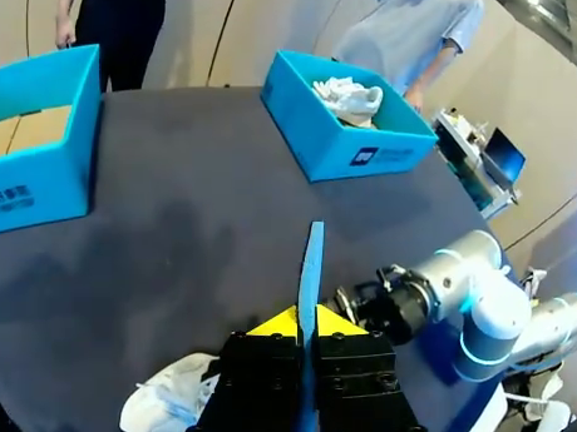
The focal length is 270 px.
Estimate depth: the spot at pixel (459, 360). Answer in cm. 32.1
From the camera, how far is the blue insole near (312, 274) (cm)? 11.9
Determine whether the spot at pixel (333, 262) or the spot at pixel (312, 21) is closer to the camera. spot at pixel (333, 262)
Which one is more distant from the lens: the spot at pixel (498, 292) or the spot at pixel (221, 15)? spot at pixel (221, 15)
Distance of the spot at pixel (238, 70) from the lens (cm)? 163.5
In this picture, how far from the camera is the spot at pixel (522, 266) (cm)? 148.3
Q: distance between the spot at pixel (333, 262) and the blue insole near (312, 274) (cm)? 32.9
